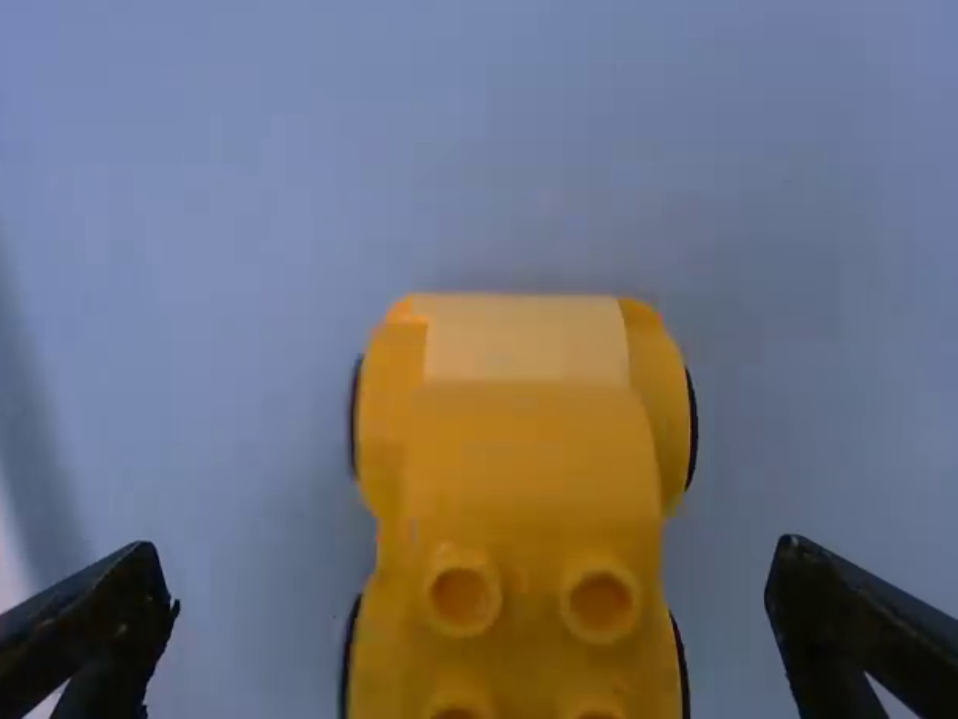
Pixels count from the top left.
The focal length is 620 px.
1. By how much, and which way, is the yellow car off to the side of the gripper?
Right 0.4 inches
